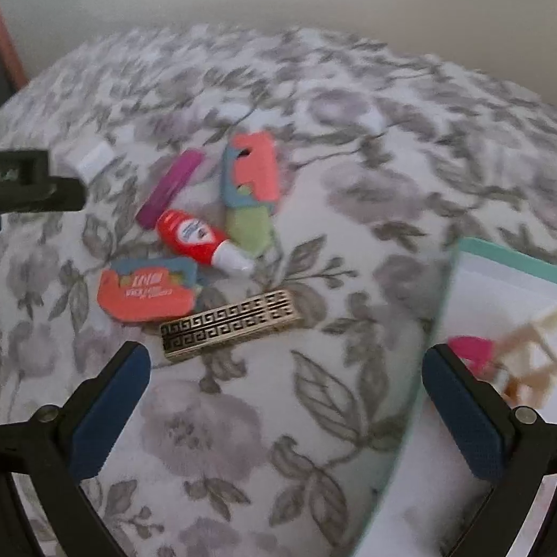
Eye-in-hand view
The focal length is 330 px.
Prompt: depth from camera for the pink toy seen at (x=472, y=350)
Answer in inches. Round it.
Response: ~5 inches

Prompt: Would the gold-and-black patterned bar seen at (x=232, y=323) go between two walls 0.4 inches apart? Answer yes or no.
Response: no

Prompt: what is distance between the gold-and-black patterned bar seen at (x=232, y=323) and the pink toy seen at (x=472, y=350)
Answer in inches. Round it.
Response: ~5 inches

